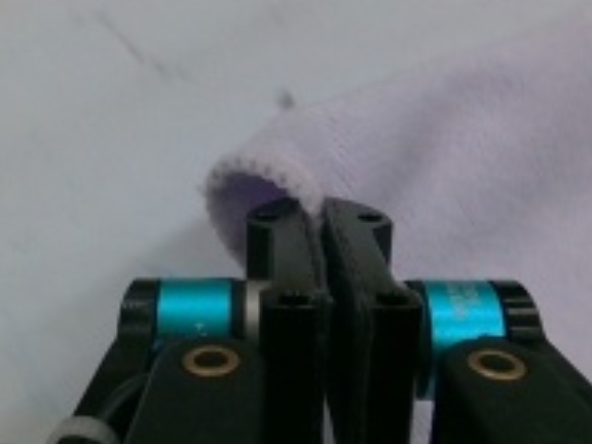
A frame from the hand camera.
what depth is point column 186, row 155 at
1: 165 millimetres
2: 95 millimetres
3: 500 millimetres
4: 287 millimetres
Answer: 1
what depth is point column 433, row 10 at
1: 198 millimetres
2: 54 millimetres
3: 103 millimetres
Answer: 1
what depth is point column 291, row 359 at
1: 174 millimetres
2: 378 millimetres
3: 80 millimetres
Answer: 3
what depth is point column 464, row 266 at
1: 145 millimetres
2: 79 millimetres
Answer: 1
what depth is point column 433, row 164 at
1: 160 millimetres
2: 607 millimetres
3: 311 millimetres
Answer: 1
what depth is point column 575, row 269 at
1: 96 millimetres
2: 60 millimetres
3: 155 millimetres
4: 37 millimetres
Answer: 3
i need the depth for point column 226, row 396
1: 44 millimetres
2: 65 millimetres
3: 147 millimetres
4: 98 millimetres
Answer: 2
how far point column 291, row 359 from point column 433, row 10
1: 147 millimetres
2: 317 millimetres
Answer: 1
